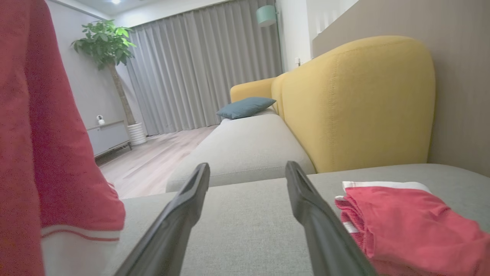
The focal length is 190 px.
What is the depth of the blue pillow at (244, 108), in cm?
183.9
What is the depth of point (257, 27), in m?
3.283
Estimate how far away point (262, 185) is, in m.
0.450
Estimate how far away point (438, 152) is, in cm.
51.5
